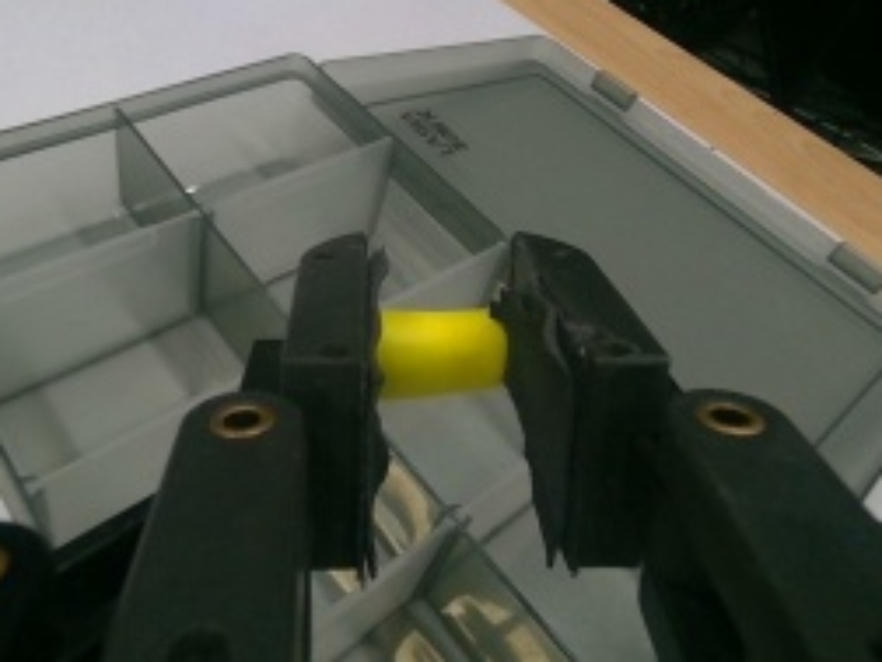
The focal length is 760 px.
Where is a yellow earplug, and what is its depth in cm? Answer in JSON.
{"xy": [439, 352], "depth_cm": 9.3}
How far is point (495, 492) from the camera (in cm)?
15.1
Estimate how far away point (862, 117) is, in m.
1.717
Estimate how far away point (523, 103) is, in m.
0.306
